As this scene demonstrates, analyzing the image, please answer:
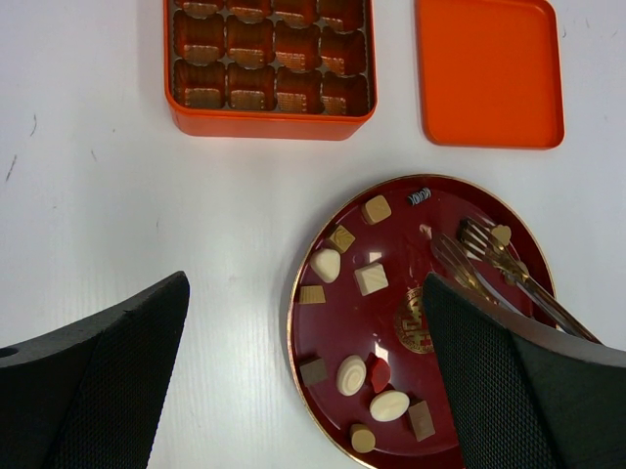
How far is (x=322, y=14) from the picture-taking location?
0.389 metres

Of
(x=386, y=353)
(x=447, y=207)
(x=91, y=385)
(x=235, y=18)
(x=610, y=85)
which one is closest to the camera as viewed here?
(x=91, y=385)

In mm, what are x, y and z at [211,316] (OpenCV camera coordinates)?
(-95, 74, 355)

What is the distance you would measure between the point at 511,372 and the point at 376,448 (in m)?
0.342

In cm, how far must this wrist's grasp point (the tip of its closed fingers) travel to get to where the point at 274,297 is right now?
22.8

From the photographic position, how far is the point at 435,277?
0.465 feet

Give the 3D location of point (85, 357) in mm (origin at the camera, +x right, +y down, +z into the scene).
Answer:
(-48, 26, 80)

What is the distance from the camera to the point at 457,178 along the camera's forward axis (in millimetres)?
398

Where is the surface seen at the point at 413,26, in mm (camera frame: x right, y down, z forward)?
(112, -236, 428)

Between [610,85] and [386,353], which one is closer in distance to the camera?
[386,353]

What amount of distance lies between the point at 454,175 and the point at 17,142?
16.73 inches

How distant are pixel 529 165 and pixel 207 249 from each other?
0.382 meters

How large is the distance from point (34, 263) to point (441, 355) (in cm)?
34.1

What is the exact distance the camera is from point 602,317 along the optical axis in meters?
0.467

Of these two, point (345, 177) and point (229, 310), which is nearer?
point (229, 310)

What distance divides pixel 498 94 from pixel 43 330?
525 millimetres

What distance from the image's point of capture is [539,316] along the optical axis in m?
0.430

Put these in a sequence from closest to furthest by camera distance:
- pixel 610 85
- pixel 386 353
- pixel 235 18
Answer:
pixel 235 18, pixel 386 353, pixel 610 85

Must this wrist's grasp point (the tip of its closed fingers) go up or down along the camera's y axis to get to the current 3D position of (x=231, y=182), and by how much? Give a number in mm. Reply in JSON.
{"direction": "up", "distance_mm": 70}

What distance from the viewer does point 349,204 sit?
37.0 cm

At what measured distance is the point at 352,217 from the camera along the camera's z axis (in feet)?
1.278

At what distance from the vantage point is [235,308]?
361 mm

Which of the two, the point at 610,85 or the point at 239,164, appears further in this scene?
the point at 610,85

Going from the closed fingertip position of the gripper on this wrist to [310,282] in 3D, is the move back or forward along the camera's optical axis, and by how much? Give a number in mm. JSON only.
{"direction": "forward", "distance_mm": 224}

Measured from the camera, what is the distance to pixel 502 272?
427 mm

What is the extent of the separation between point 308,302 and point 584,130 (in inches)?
16.29

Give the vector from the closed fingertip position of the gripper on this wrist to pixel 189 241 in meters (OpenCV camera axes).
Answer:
(-0.112, -0.013, 0.206)
